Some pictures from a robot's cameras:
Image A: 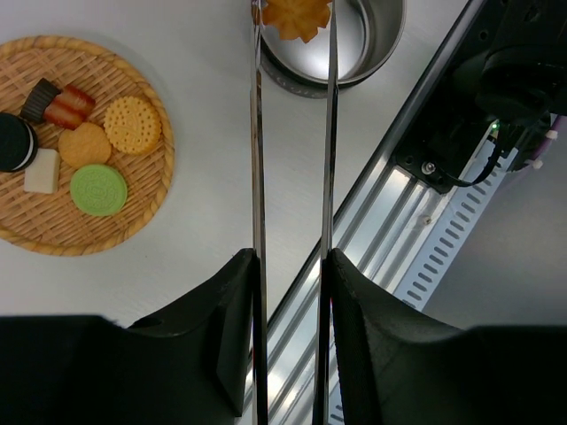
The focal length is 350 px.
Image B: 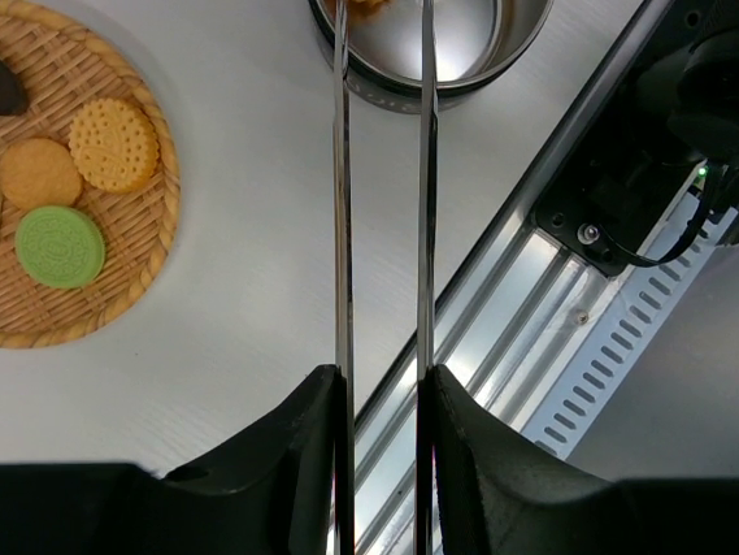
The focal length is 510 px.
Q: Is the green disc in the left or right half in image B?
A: Left.
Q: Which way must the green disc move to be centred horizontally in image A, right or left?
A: Right.
